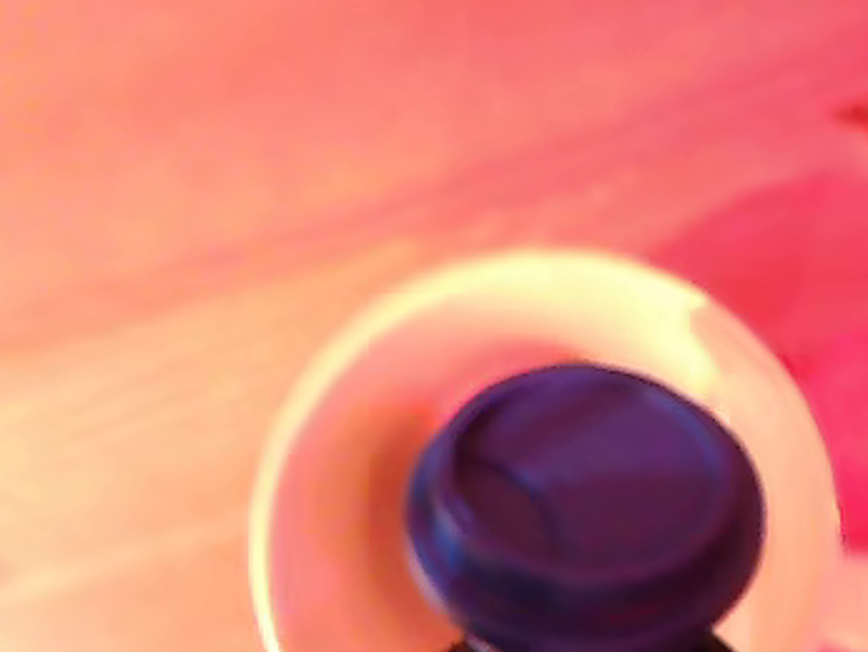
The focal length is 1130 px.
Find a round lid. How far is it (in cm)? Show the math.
Location: (583, 502)
Edges: (406, 523), (758, 487)
Size in the image = sqrt((758 - 406)^2 + (523 - 487)^2) = 354 px
Actual size: about 3.0 cm
Distance = focal length * actual size / size in the image = 1130 * 3.0 / 354 = 9.6 cm
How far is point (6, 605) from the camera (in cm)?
23.5
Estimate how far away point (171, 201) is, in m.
0.238
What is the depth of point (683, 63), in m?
0.238
